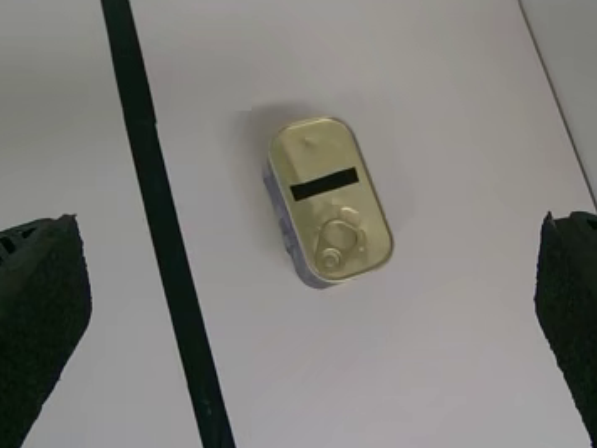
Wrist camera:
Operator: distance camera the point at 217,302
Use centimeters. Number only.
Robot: 41.6
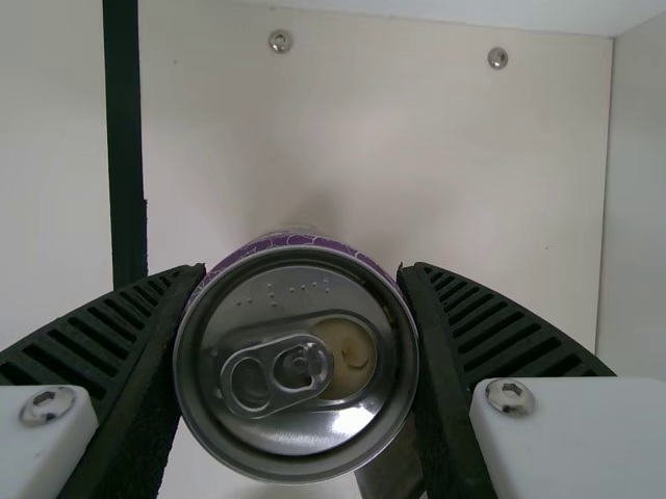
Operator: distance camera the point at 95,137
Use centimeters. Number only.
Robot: 22.8
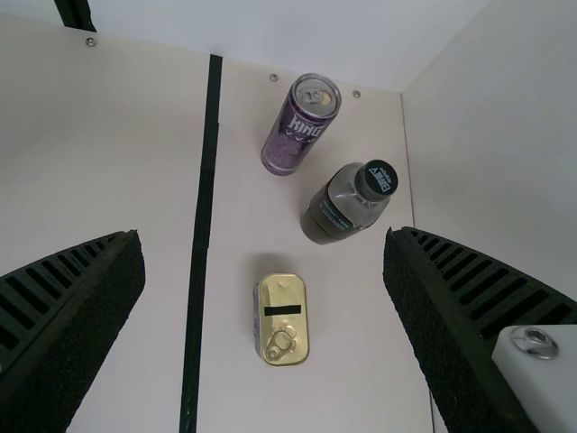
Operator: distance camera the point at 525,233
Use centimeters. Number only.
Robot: 36.6
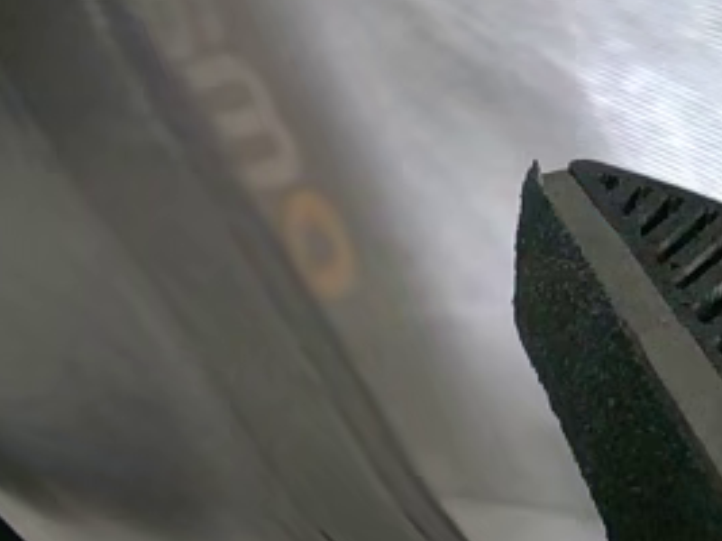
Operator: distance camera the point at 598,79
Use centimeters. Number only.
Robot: 22.1
